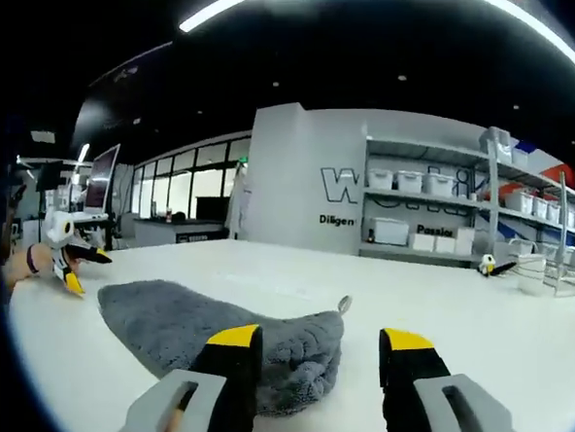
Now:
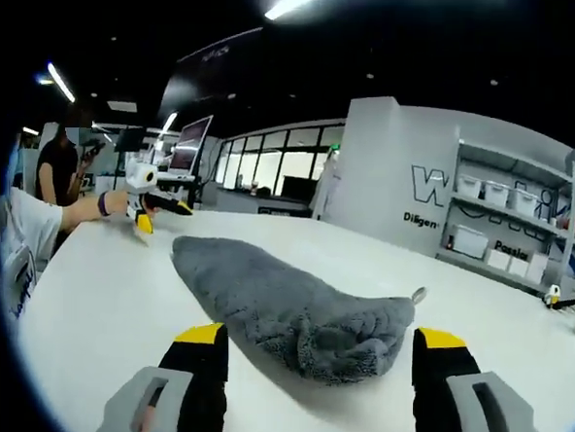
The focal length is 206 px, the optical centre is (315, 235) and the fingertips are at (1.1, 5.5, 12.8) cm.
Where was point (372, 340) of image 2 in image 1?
[305, 366]
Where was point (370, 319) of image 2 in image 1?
[297, 345]
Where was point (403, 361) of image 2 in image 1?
[347, 373]
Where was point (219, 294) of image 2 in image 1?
[152, 346]
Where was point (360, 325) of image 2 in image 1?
[289, 353]
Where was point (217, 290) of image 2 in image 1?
[148, 342]
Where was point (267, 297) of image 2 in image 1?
[196, 340]
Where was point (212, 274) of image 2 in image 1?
[140, 325]
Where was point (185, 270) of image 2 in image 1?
[115, 325]
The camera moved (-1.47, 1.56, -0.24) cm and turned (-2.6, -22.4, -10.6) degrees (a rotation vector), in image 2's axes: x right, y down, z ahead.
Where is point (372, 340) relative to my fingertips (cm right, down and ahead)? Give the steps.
In image 1: (305, 366)
Lens distortion: too large to triangulate
Estimated depth ≈ 14.4 cm
Right of the camera ≈ 4.6 cm
Down from the camera ≈ 8.3 cm
Offset = (right, down, depth) − fingertips = (4.6, 8.3, 14.4) − (1.1, 5.5, 12.8) = (3.5, 2.8, 1.6) cm
Between the fingers? no
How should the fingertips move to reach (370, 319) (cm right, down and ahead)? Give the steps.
In image 1: (297, 345)
Lens distortion: too large to triangulate
Estimated depth ≈ 17.2 cm
Right of the camera ≈ 5.0 cm
Down from the camera ≈ 7.6 cm
Offset = (right, down, depth) − fingertips = (5.0, 7.6, 17.2) − (1.1, 5.5, 12.8) = (3.9, 2.1, 4.4) cm
Between the fingers? no
